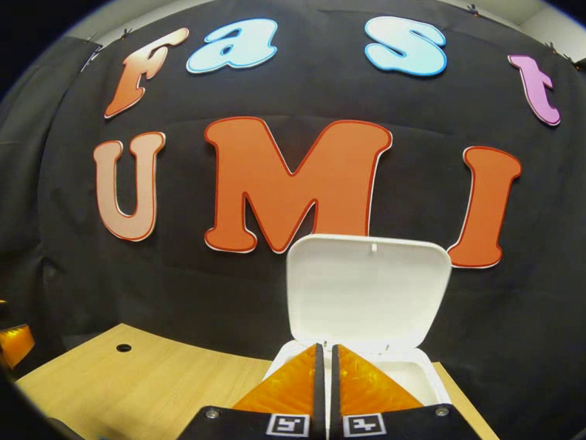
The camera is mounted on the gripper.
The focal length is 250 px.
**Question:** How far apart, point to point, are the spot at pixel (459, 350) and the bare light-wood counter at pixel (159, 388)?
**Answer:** Estimated: 76.4 cm.

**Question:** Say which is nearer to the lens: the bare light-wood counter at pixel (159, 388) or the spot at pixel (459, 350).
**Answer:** I'd say the bare light-wood counter at pixel (159, 388).

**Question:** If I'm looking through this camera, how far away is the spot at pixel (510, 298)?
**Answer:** Somewhere near 39.6 cm.

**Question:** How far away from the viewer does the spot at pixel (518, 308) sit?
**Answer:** Maybe 39.2 cm.

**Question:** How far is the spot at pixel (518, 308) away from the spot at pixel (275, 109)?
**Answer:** Straight line: 78.7 cm.

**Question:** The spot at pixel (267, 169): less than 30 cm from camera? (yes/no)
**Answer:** No.

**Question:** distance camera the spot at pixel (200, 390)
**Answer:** That's 41.3 cm.

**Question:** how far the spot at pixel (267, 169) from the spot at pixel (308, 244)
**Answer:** About 24.7 cm apart.

